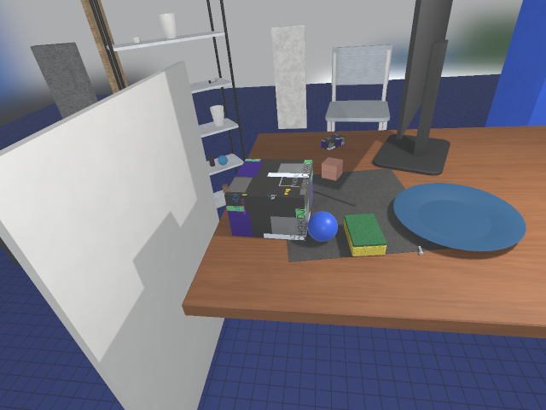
### Need to know if the sponge @ [364, 235] is further from the camera than the monitor @ [419, 92].
A) Yes
B) No
B

### Looking at this photo, what's the depth of the plate @ [459, 217]?
A) 623 mm
B) 949 mm
A

### I'm wondering how far the box @ [271, 198] is from the sponge @ [364, 235].
A) 366 mm
B) 179 mm
C) 749 mm
B

### What's the distance from my viewpoint to the spot at [384, 338]?
A) 702 mm
B) 2410 mm
C) 4466 mm
D) 1301 mm
D

### Say whether the box @ [271, 198] sits closer to the lens than the spot at [452, 301] does.
A) No
B) Yes
A

